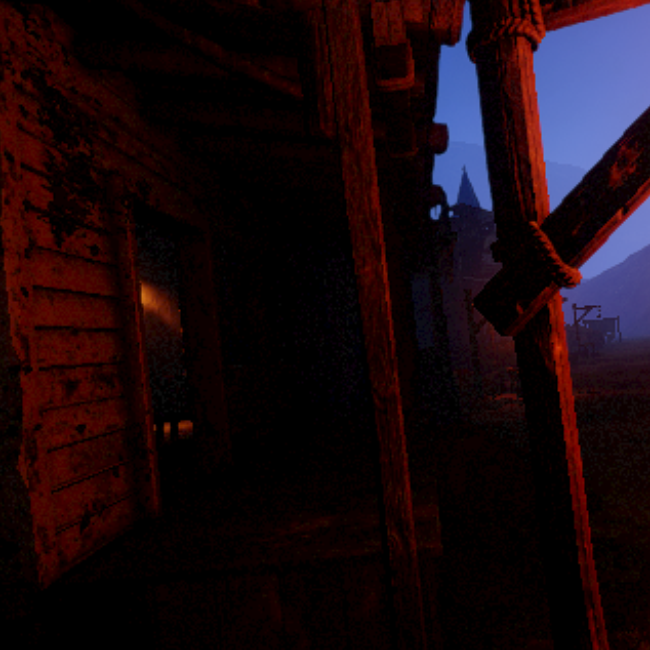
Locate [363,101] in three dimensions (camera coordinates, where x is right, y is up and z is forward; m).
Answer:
(0.20, 1.04, 3.05)

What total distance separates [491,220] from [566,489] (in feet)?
121

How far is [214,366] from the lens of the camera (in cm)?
620

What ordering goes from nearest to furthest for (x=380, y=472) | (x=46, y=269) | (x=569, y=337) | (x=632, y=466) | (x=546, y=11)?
1. (x=546, y=11)
2. (x=380, y=472)
3. (x=46, y=269)
4. (x=632, y=466)
5. (x=569, y=337)

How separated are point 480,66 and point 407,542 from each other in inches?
81.2

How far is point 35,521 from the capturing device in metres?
3.41

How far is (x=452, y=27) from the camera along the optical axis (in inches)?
123

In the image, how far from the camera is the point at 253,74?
10.4ft

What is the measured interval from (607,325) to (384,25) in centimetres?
5682

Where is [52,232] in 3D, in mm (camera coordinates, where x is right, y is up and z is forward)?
(-1483, 514, 3901)

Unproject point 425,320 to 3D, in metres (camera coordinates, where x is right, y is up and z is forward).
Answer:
(5.59, 0.22, 34.81)

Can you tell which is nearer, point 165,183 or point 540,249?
point 540,249

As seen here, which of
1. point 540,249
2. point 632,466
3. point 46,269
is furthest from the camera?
point 632,466

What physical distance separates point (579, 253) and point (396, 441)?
5.06 feet

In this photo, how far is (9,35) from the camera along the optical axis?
3.70 m

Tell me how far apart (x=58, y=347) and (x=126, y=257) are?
0.98m

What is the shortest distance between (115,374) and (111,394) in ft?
0.54

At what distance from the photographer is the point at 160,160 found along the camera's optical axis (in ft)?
18.6

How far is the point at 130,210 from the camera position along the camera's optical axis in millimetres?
4653

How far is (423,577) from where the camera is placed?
310 cm

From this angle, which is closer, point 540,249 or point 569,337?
point 540,249

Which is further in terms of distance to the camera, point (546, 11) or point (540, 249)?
point (546, 11)

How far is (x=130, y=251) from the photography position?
15.1ft
